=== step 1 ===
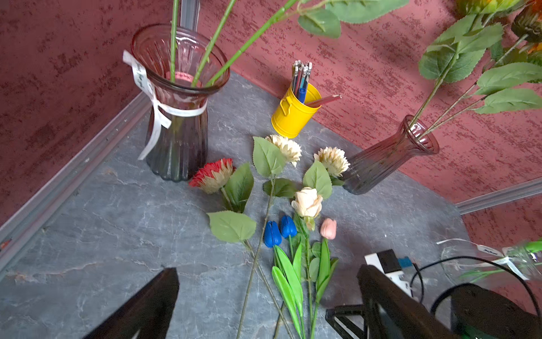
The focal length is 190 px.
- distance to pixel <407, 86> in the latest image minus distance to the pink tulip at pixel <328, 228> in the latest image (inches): 4
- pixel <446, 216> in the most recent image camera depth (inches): 28
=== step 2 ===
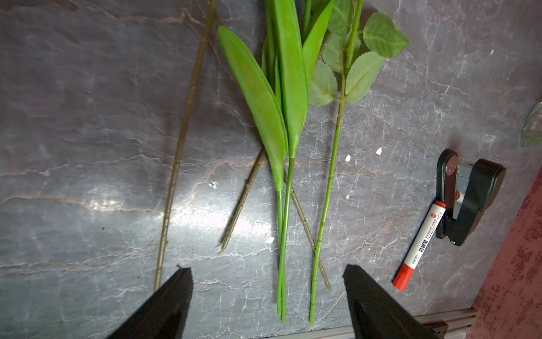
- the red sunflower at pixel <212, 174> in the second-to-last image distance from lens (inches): 13
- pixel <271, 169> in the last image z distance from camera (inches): 7
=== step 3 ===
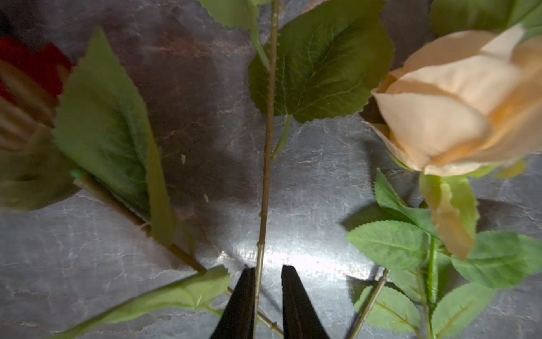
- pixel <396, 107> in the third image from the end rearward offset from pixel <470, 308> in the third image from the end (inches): 14
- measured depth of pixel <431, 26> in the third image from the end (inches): 16
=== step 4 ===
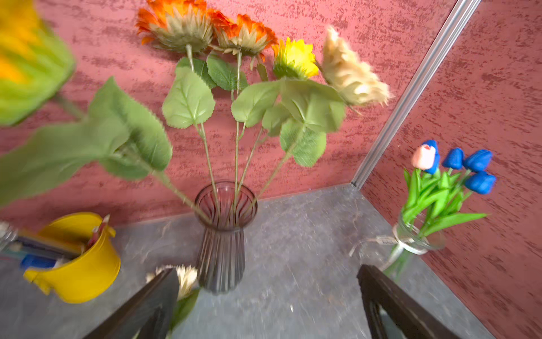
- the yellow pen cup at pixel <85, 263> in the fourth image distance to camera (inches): 12
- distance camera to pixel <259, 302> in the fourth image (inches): 16
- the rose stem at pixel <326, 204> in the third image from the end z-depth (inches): 8
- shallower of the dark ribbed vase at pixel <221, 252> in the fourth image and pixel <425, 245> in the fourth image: dark ribbed vase at pixel <221, 252> in the fourth image
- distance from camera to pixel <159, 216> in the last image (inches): 20
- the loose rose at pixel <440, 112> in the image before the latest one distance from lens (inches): 3
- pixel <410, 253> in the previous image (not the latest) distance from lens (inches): 5
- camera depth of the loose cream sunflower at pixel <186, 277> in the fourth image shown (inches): 14
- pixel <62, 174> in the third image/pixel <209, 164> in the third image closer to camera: pixel <62, 174> in the third image
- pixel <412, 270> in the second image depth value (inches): 12
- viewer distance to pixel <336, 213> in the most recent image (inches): 25
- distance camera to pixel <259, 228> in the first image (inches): 15
